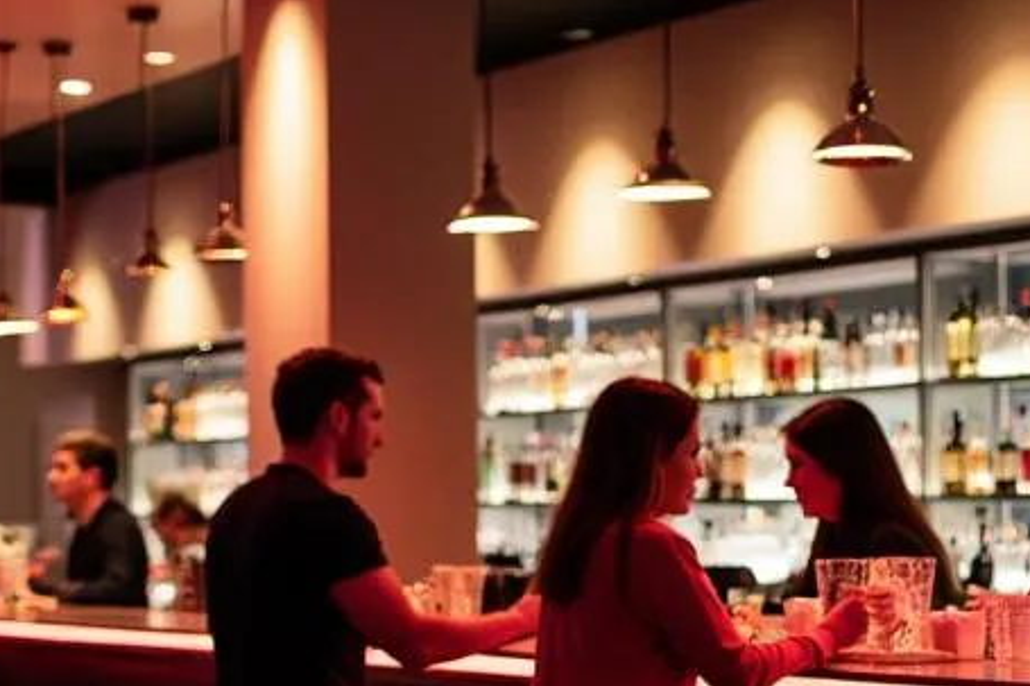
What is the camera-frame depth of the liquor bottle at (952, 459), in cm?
900.0
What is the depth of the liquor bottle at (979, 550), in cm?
898.4
